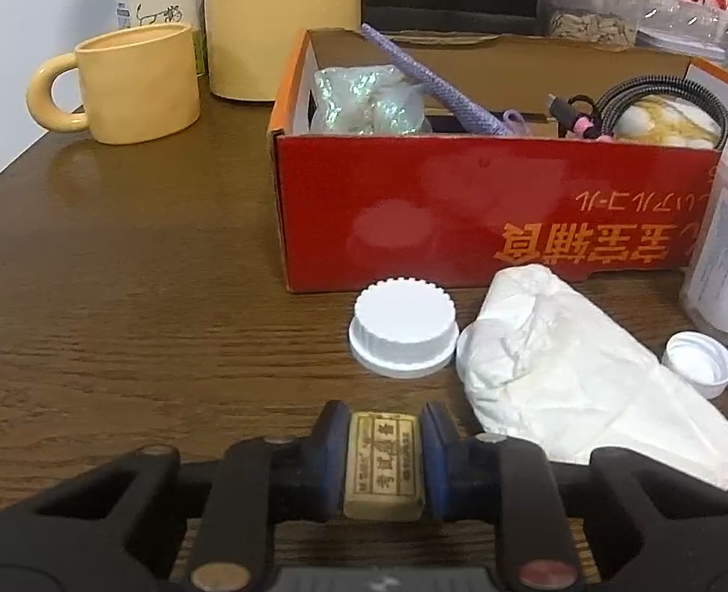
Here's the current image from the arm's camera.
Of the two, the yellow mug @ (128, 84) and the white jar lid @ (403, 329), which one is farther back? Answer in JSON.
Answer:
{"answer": "yellow mug"}
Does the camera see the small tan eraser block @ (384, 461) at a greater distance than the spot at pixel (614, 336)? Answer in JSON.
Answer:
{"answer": false}
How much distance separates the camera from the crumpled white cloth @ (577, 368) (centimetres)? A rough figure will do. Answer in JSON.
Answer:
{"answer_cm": 17}
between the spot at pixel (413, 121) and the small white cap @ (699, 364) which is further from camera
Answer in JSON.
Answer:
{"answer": "spot at pixel (413, 121)"}
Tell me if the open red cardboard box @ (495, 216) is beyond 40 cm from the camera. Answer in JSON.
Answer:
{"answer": false}
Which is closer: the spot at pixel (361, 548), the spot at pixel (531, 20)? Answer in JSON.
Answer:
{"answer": "spot at pixel (361, 548)"}
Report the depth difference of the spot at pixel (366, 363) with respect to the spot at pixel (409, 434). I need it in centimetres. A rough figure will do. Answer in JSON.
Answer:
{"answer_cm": 7}
